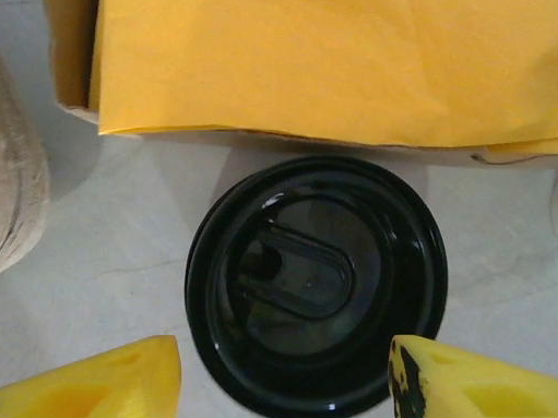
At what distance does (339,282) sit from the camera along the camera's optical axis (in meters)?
0.17

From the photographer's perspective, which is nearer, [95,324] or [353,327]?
[353,327]

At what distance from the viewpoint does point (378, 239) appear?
17.0cm

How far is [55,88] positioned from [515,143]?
15.9cm

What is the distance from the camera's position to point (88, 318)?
197mm

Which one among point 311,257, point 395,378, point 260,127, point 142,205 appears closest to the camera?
point 395,378

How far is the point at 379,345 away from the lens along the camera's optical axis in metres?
0.17

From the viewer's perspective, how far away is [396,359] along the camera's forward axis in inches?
3.48

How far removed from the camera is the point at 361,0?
0.16m

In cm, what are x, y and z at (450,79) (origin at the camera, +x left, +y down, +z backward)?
(-6.2, -4.7, -15.4)

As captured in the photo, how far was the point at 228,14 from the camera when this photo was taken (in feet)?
0.50

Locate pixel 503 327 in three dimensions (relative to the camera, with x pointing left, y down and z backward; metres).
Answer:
(-0.108, 0.057, -0.206)

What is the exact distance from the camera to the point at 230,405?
202 mm

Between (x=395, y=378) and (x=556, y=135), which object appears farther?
(x=556, y=135)

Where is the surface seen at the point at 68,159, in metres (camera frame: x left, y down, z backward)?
(0.096, -0.022, -0.193)

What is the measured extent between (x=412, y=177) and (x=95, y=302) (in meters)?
0.16

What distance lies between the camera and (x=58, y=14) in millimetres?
138

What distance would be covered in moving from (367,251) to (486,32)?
9.4 centimetres

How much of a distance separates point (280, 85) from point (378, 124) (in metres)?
0.04

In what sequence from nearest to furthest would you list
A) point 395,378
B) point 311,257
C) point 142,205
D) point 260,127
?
1. point 395,378
2. point 260,127
3. point 311,257
4. point 142,205

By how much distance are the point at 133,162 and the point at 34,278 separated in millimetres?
70

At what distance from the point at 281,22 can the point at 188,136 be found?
0.06m

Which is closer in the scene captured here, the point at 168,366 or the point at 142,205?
the point at 168,366
